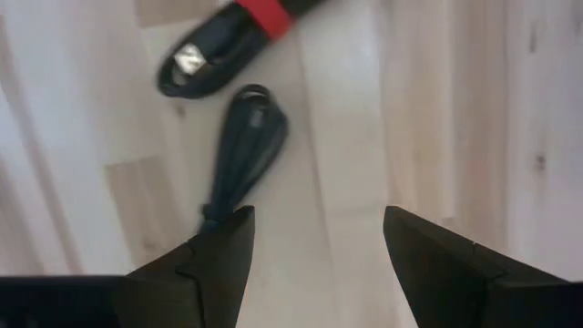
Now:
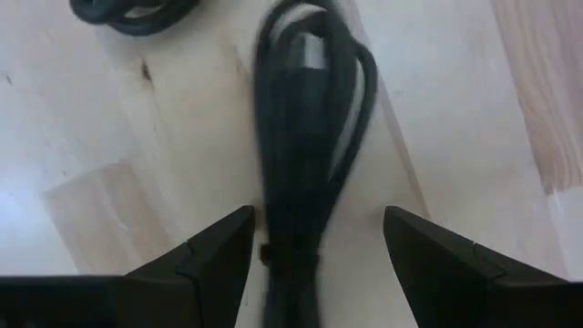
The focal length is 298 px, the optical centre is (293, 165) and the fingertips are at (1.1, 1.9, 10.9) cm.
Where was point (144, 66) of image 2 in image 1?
[180, 108]
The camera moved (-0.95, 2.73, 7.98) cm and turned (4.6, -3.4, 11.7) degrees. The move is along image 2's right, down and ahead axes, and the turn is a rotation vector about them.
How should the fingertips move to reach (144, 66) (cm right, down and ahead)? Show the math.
Same point in image 1: (180, 108)
Lens distortion: small
Corrected for the turn = (180, 108) rotated by (-4.6, 3.4, -11.7) degrees = (194, 155)
Shift in y = 155 - 66 = 89 px
Pixels from centre = 155 - 165 = -10 px
Depth = (focal length * move down - pixels from centre * move ahead) / shift = (298 * 2.73 - (-10) * 7.98) / 89 = (813.54 - (-79.8)) / 89 = 893.34 / 89 = 10.0 cm
Right of the camera = (x - centre x) * depth / focal length = (144 - 293) * 10.0 / 298 = -5.0 cm
Down from the camera = (y - centre y) * depth / focal length = (66 - 165) * 10.0 / 298 = -3.3 cm
Offset = (right, down, depth) - fingertips = (-5.0, -3.3, 10.0) - (1.1, 1.9, 10.9) = (-6.1, -5.2, -0.9) cm
If I closed now, would that point be between the fingertips? no
